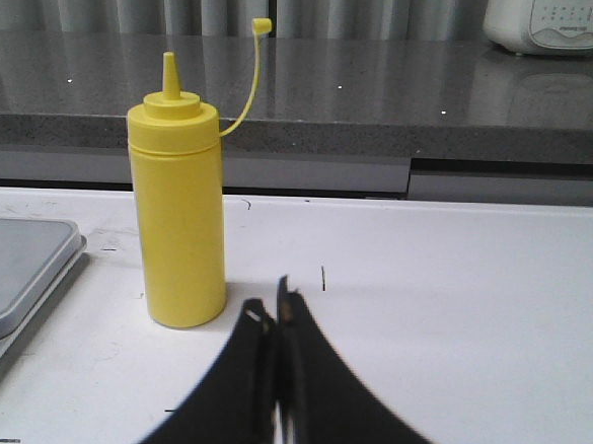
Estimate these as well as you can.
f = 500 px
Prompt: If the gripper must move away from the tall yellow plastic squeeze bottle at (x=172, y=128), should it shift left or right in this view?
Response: right

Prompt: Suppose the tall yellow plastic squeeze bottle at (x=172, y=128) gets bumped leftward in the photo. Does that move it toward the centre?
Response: no

